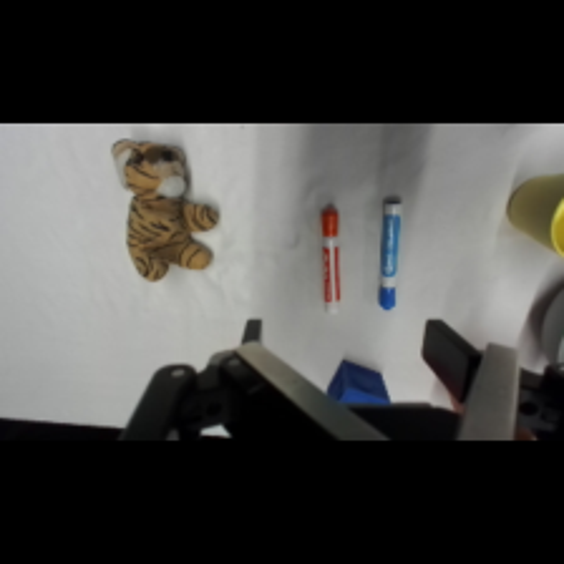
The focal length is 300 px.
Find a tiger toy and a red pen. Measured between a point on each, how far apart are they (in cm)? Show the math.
Tiger toy: at (162, 207), depth ≈ 32.4 cm
Red pen: at (331, 255), depth ≈ 35.0 cm
Offset across the image ≈ 19.0 cm
Depth offset = 35.0 - 32.4 = 2.6 cm
Straight-line distance = sqrt(offset across the image^2 + depth offset^2) = sqrt(19.0^2 + 2.6^2) = 19.2 cm
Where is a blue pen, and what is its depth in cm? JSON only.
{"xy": [389, 253], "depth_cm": 34.4}
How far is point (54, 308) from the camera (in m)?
0.420
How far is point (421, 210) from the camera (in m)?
0.339
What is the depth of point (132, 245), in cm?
32.1
